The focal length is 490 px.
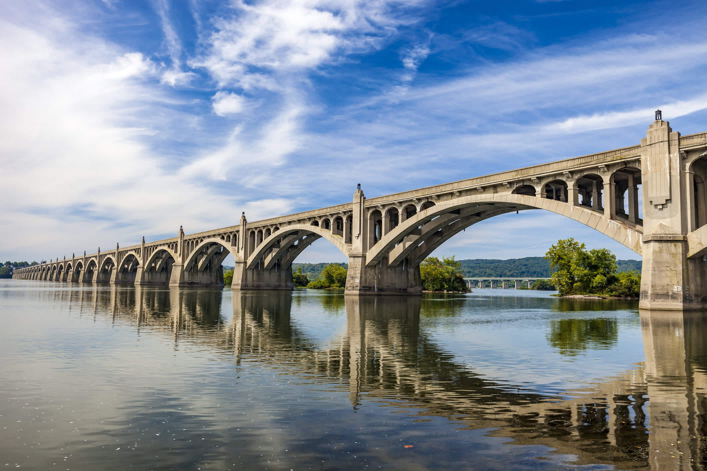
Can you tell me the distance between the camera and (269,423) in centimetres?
745

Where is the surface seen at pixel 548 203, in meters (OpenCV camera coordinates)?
(16.08, -2.66, 40.16)

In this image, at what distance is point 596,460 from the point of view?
19.4 feet

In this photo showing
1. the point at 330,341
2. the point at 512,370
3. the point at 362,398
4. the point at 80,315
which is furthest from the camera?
the point at 80,315

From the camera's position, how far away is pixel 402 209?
181 ft

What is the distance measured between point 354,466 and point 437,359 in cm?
837

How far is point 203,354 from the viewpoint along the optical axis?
46.8 ft

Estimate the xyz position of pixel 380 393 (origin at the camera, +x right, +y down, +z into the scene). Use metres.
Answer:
(0.52, 3.11, 9.55)

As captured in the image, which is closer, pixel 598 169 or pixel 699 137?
pixel 699 137

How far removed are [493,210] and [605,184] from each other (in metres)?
16.4

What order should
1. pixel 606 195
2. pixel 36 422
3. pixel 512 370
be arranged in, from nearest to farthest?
pixel 36 422 → pixel 512 370 → pixel 606 195

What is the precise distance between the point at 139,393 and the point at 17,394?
88.3 inches

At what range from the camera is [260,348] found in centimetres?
1577

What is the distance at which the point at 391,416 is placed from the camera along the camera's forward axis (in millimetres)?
7906

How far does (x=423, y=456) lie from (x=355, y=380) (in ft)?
16.0

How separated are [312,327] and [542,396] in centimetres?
1469

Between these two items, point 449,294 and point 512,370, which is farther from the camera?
point 449,294

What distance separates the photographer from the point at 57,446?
6.45m

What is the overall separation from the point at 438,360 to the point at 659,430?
688 cm

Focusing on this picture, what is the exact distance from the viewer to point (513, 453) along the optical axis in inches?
244

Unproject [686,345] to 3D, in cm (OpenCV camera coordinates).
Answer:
(1114, 367, 1625)

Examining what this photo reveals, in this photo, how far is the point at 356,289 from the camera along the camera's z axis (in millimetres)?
58719

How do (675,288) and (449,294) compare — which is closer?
(675,288)
